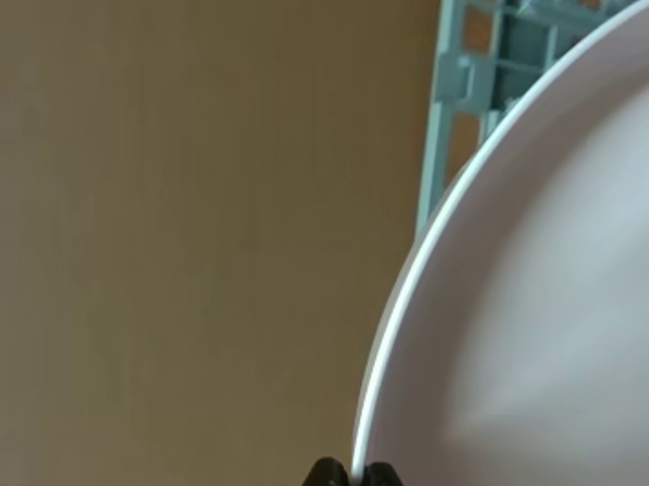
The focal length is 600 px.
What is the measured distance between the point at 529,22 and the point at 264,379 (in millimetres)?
320

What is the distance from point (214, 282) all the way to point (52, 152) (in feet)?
0.46

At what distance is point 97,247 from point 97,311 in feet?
0.14

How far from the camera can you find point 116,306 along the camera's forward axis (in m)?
0.41

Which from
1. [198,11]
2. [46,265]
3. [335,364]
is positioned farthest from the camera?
[335,364]

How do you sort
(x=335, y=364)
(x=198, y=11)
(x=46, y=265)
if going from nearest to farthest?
(x=46, y=265), (x=198, y=11), (x=335, y=364)

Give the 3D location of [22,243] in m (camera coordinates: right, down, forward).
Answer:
(-0.190, 0.001, 0.385)

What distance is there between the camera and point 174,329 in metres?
0.43

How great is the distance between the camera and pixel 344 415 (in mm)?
508

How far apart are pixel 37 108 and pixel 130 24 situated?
0.08 m

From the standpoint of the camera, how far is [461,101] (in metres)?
0.37

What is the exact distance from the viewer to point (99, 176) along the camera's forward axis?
40.4 cm

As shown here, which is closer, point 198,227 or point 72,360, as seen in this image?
point 72,360

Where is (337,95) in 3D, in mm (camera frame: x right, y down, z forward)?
(11, -116, 481)

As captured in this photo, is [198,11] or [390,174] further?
[390,174]

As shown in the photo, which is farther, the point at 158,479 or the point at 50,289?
the point at 158,479

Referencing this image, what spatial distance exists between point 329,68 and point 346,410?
0.28 m

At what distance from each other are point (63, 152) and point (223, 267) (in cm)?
13.3

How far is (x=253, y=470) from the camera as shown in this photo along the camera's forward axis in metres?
0.47

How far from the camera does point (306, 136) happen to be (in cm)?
47.2

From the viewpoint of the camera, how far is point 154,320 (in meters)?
0.43

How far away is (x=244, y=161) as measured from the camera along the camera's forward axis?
0.45 metres

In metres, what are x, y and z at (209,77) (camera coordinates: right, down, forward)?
(-0.081, -0.117, 0.433)
